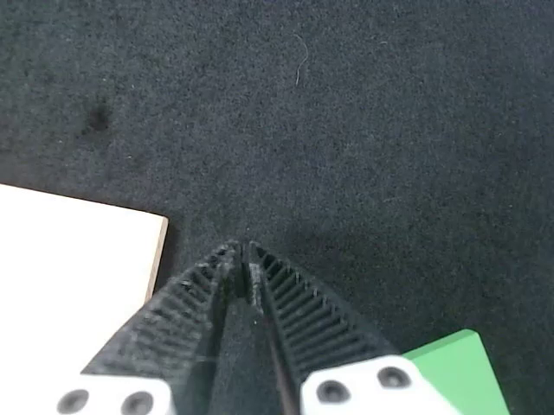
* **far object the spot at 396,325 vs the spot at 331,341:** The spot at 396,325
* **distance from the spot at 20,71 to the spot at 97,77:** 3.0 cm
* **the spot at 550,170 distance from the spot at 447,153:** 4.5 cm
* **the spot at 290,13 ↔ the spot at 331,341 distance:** 13.5 cm
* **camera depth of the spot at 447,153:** 16.2 cm
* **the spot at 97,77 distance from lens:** 15.7 cm
